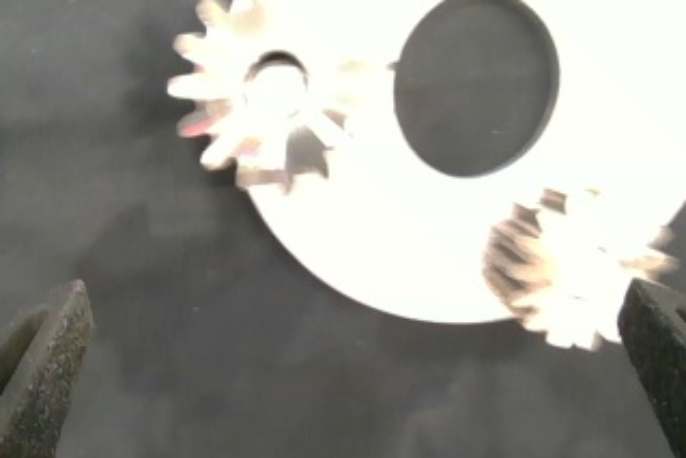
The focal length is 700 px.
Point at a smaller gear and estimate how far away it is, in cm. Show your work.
Location: (570, 250)
Edges: (524, 326), (618, 203)
Size in pixels = sqrt((618 - 524)^2 + (326 - 203)^2) = 155 px
True size: about 4.4 cm
Depth = focal length * true size / size in pixels = 700 * 4.4 / 155 = 19.9 cm
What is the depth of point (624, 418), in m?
0.236
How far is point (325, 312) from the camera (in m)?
0.223
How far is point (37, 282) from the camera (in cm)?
21.8
